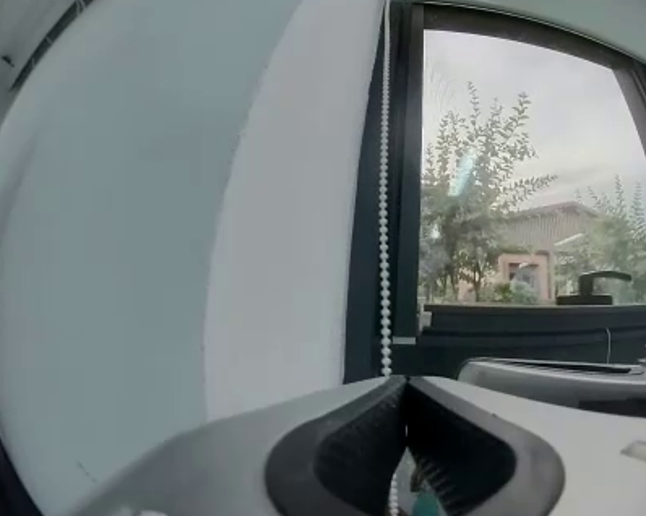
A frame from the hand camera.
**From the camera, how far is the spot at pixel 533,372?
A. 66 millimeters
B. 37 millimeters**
A.

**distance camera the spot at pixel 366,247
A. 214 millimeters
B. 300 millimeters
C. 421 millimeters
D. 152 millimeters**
B.

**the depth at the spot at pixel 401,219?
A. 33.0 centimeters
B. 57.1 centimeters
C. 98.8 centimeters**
A.

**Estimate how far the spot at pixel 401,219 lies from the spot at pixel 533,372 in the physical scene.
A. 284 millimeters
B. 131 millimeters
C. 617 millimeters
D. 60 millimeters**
A.

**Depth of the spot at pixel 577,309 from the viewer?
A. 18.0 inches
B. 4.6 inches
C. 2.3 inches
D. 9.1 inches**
D.

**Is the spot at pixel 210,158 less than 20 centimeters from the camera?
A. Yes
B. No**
A.

